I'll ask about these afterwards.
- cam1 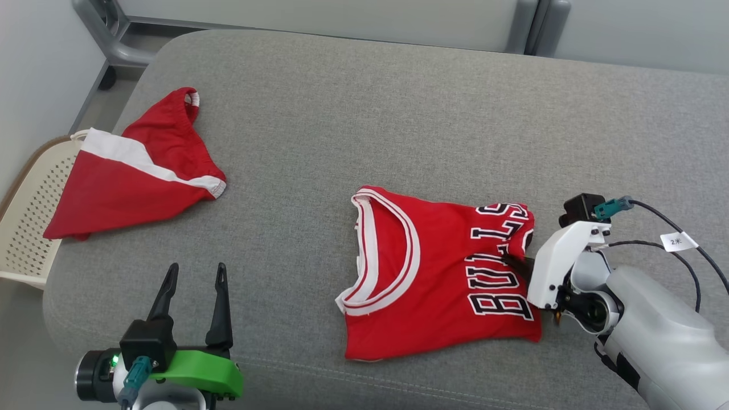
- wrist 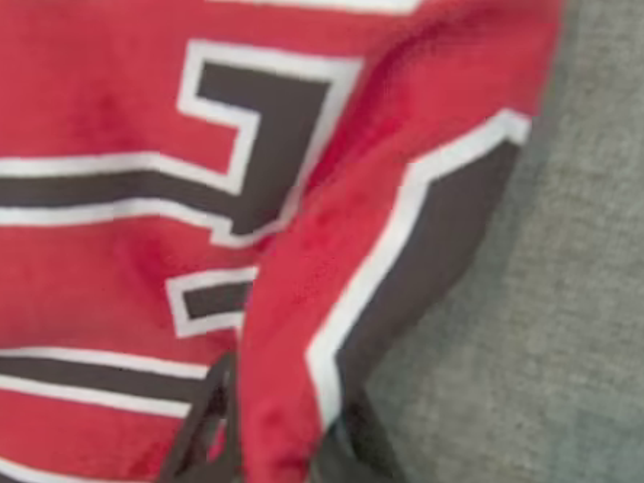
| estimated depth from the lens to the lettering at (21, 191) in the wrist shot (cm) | 8.9 |
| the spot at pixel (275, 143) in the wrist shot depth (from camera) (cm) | 8.6 |
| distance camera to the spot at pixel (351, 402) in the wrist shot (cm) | 8.9 |
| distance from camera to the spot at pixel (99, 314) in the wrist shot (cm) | 9.5 |
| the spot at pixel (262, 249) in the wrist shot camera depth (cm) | 9.4 |
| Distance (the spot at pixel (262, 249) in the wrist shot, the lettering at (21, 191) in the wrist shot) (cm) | 3.2 |
